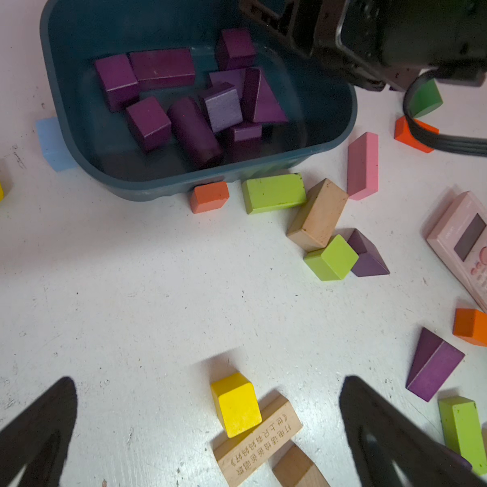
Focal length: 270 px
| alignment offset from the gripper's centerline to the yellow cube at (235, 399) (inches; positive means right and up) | [+0.8, -4.3] |
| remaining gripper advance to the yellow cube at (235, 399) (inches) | 2.8 |
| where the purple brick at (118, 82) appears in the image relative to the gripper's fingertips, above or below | above |
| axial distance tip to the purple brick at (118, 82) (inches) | 7.9 |
